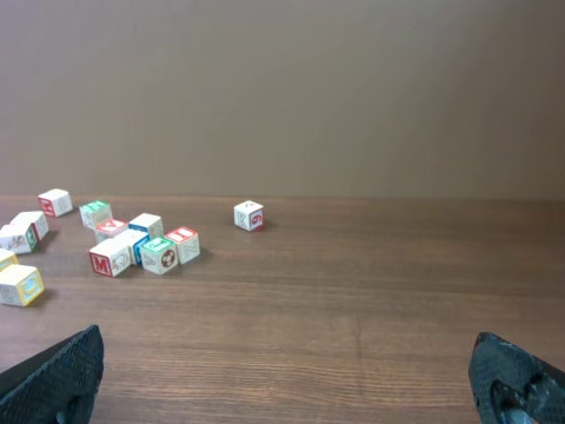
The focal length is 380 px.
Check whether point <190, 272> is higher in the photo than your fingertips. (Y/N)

Y.

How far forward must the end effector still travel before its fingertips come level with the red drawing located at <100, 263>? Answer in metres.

0.291 m.

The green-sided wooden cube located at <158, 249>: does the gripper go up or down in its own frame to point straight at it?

Down.

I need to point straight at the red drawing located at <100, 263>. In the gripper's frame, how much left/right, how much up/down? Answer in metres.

Left: 0.212 m, then down: 0.160 m.

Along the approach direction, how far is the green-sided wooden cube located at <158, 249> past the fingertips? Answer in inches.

11.8 in.

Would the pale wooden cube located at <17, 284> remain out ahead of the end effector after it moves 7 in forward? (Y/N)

Y.

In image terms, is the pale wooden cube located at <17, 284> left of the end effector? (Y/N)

Y.

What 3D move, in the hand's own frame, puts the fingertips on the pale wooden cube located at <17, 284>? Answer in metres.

Left: 0.269 m, then down: 0.150 m, then forward: 0.236 m.

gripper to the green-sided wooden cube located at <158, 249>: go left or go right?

Left.

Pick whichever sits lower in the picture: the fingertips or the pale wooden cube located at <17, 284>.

The fingertips.

